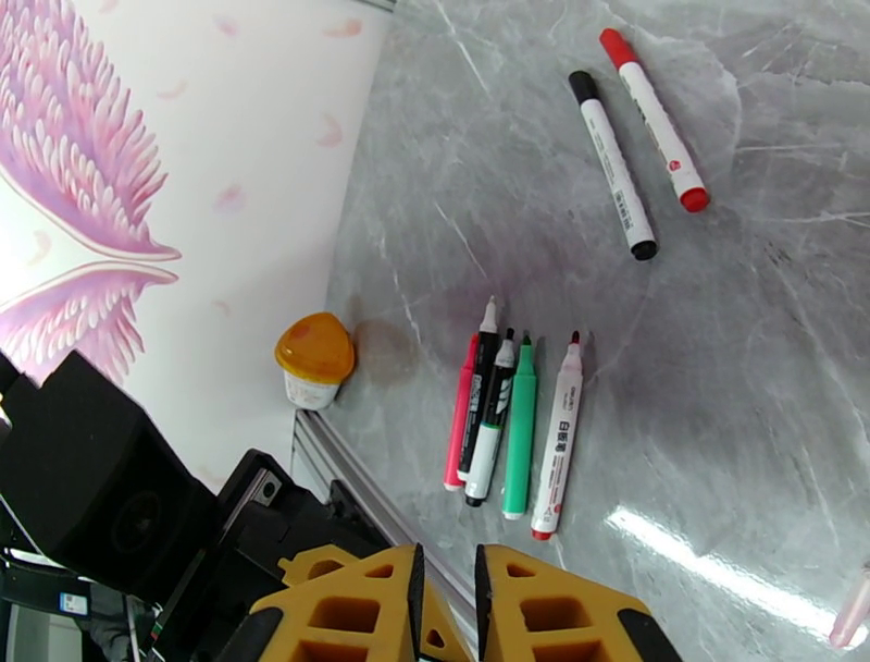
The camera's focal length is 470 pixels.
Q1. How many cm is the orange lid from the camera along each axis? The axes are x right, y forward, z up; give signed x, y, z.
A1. -15.3, 52.3, -1.9

